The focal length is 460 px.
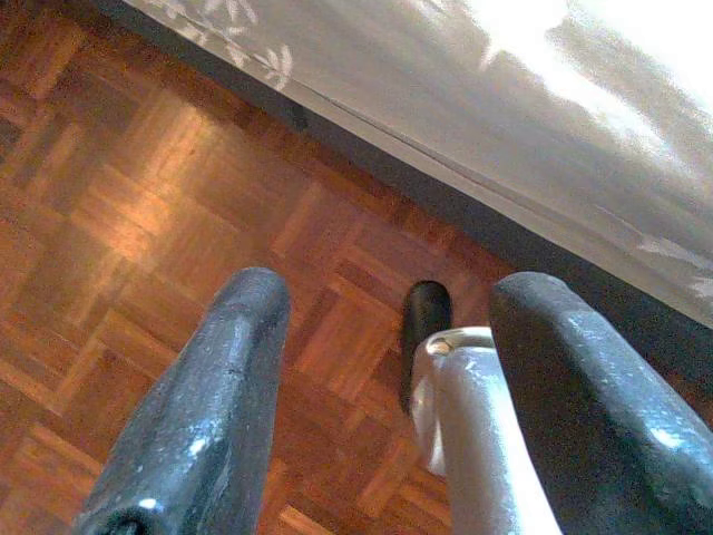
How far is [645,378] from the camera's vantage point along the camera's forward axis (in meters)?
0.06

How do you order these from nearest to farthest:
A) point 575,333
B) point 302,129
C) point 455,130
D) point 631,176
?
point 575,333 < point 631,176 < point 455,130 < point 302,129

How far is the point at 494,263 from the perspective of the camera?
2.168 ft

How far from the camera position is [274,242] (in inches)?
26.05

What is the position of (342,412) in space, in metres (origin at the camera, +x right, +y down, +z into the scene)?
(-0.031, 0.219, 0.665)

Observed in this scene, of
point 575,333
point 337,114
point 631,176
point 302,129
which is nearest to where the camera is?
point 575,333

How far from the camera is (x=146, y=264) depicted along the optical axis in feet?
2.18

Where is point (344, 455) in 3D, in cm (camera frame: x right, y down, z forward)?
(-2.8, 28.3, 66.4)

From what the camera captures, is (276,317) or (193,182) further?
(193,182)

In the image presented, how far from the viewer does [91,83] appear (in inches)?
26.24

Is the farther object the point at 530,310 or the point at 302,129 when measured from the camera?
the point at 302,129

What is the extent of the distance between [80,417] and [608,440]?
2.594 feet

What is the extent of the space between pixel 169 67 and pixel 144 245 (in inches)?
10.74

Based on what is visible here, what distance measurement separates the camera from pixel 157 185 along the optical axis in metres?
0.66

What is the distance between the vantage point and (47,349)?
66.8 centimetres

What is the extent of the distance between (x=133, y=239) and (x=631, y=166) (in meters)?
0.65

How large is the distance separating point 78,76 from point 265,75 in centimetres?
44.1

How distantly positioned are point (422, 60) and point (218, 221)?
18.17 inches

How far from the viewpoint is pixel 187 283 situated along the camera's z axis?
2.173 feet

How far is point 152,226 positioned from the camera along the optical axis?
66.4 cm

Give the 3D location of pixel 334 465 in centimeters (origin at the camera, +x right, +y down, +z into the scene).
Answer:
(-4.3, 29.8, 66.4)

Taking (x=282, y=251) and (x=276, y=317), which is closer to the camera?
(x=276, y=317)

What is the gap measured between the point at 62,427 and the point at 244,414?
780 mm
